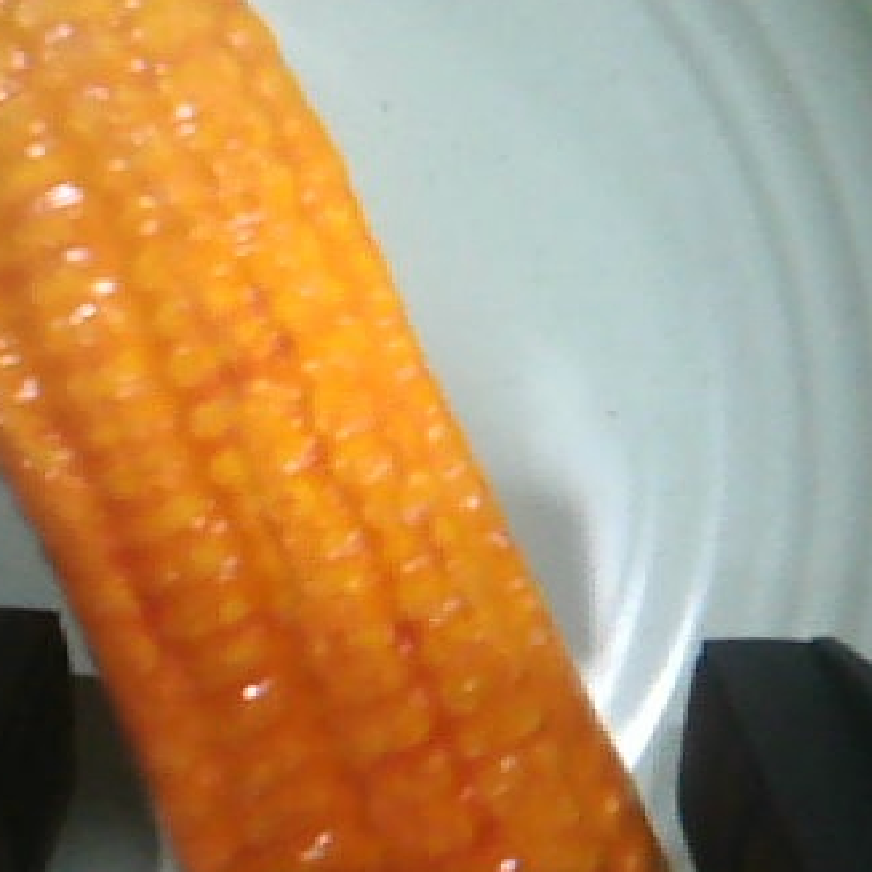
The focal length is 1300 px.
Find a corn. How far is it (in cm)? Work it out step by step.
Position in the image: (148, 276)
Edge pixels: (46, 548), (428, 371)
Apparent size = √((428 - 46)² + (548 - 371)²) = 421 px
Real size ≈ 3.4 cm
Distance = focal length × real size / apparent size = 1300 × 3.4 / 421 = 10.5 cm
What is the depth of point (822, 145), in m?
0.144
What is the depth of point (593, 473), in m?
0.147
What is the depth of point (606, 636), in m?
0.148
